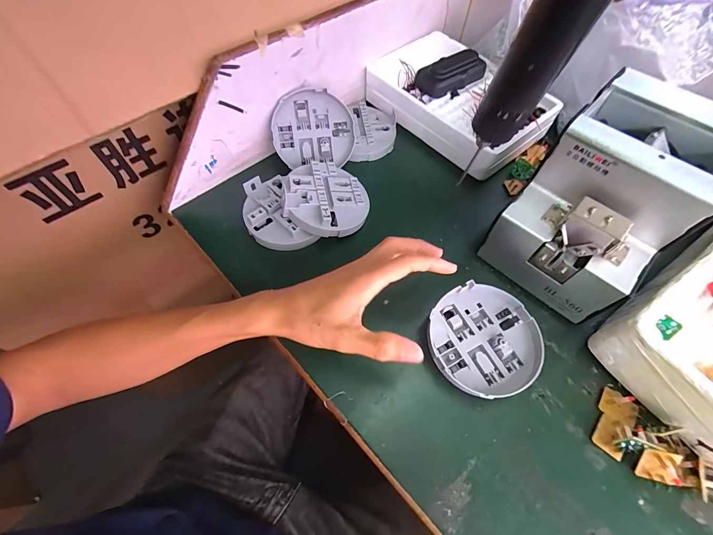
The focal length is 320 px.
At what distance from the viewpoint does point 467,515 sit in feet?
0.83

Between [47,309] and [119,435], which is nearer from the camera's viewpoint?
[47,309]

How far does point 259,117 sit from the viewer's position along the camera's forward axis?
0.39 m

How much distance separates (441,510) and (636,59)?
1.657ft

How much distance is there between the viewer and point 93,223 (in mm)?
410

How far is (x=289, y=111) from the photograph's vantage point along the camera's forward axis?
1.325ft

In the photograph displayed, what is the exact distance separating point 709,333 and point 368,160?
1.332 feet

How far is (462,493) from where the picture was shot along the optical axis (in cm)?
25.9

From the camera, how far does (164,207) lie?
1.267ft

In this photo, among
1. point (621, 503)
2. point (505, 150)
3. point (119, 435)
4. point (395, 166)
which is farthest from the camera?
point (119, 435)

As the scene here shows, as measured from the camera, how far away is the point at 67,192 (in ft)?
1.21

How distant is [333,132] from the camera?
42.0cm

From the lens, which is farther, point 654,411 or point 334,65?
point 334,65

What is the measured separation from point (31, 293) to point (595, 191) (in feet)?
2.07

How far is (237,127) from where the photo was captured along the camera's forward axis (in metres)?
0.38

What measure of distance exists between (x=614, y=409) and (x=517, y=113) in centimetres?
27.2

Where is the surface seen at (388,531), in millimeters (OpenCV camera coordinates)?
(43, 353, 429)

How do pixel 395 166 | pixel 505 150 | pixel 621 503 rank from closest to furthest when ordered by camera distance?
1. pixel 621 503
2. pixel 505 150
3. pixel 395 166

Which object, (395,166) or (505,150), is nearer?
(505,150)

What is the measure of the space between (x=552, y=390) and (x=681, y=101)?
0.944 ft

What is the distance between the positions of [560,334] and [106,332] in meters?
0.43

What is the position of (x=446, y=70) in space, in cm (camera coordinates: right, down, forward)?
(12.3, -26.9, 43.6)

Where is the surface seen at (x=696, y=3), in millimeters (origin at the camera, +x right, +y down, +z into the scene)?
(341, -265, 320)
